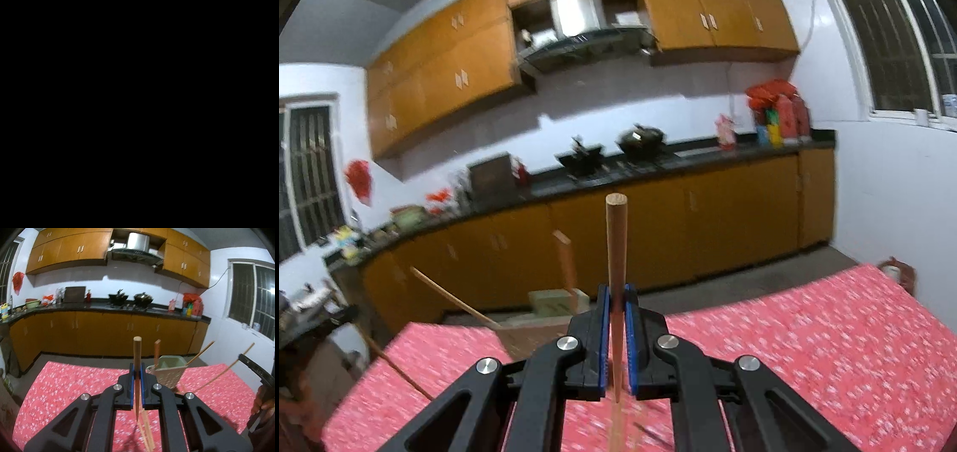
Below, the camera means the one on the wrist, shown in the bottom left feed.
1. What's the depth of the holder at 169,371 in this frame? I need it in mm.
~312 millimeters.
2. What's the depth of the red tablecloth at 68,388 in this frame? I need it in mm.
~310 millimeters.
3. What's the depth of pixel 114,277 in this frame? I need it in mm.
~1594 millimeters.
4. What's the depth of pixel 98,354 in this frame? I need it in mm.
~1512 millimeters.
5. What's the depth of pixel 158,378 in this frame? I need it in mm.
~318 millimeters.
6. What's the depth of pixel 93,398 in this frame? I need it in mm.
~65 millimeters.
